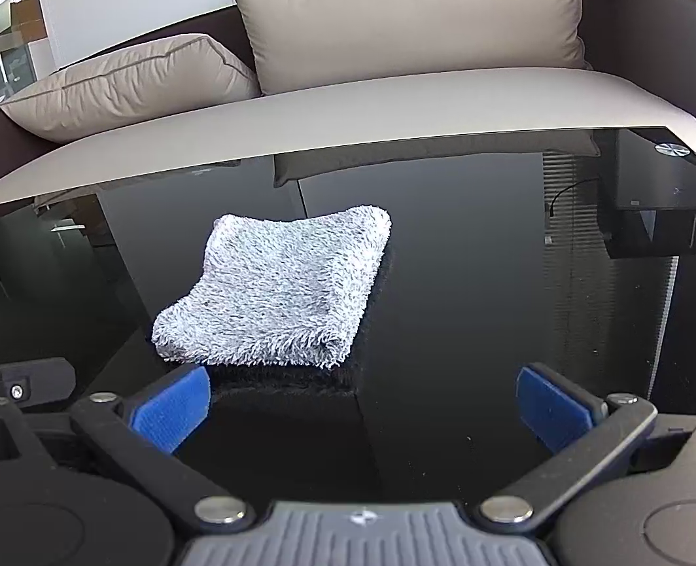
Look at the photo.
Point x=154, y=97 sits 126.3 centimeters from the camera.
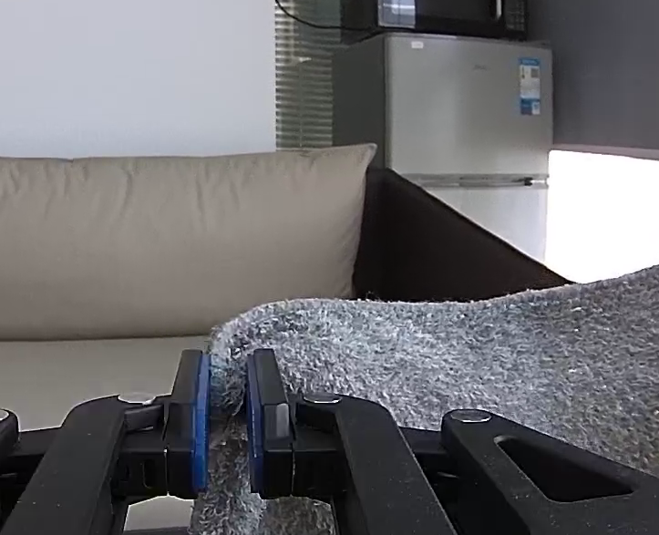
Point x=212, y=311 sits 128.5 centimeters from the camera.
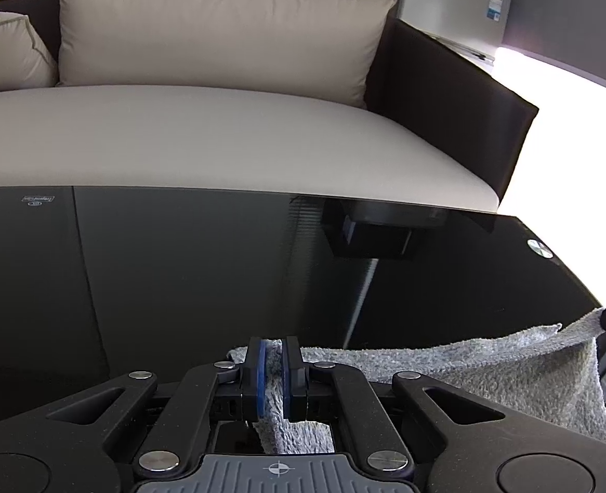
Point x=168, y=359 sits 20.9 centimeters from the camera.
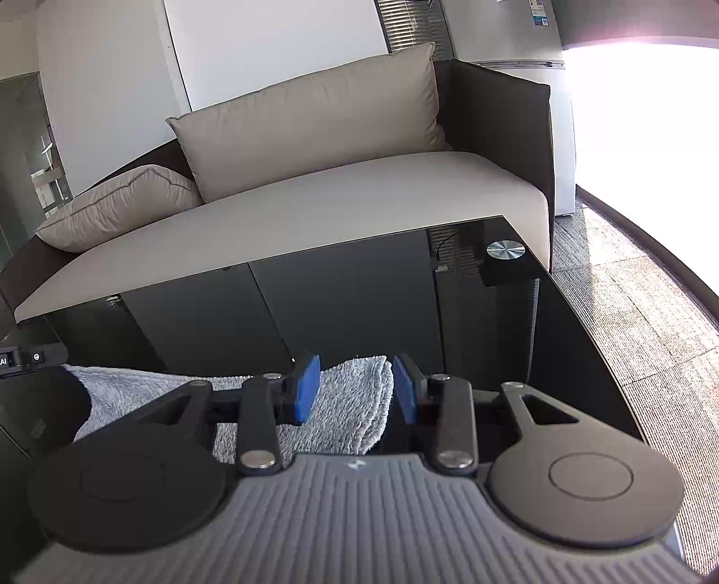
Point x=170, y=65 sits 111.8 centimeters from the camera.
